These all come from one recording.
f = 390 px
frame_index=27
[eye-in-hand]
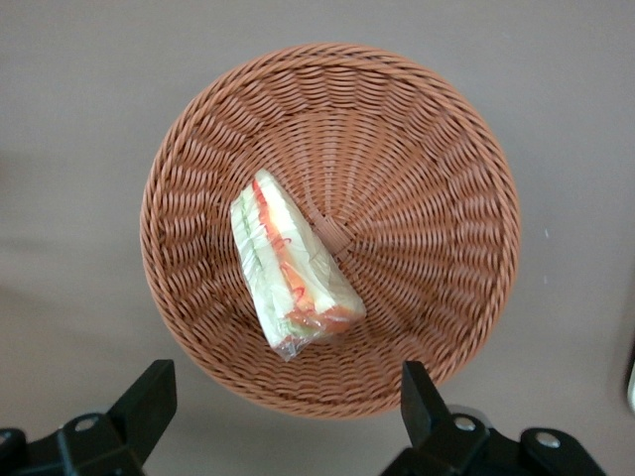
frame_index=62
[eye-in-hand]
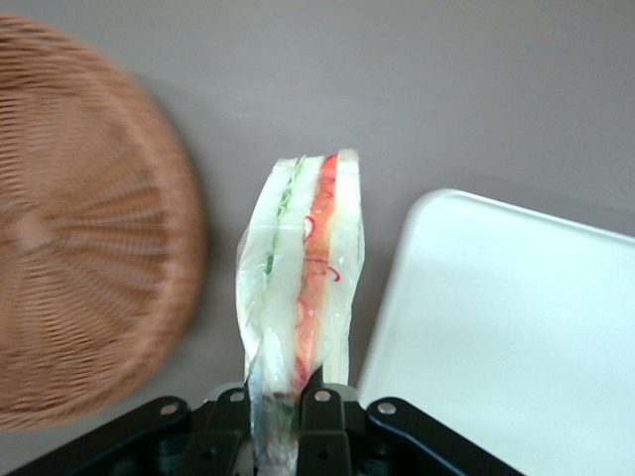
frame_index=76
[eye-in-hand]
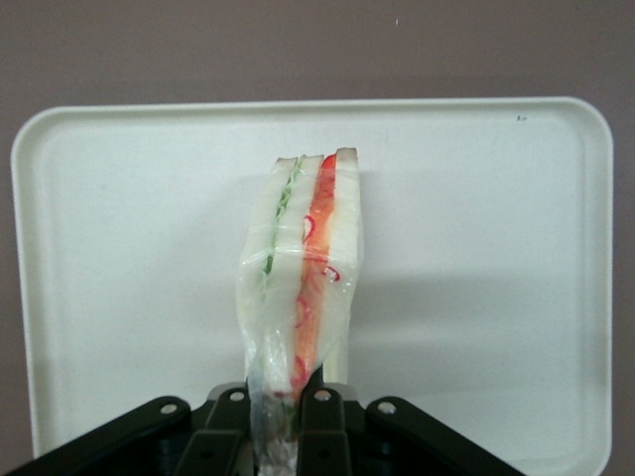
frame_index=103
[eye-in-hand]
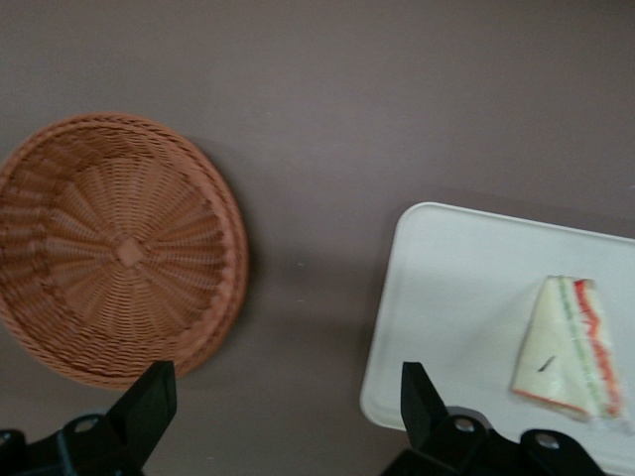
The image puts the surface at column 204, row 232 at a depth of 43 cm.
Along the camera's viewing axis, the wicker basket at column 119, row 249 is 44 cm out.
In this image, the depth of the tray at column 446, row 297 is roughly 43 cm.
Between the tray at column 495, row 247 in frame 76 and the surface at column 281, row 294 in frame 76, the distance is 17 cm.
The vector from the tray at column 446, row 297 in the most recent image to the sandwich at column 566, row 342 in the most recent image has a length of 14 cm.
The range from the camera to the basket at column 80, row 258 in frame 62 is 31 cm.
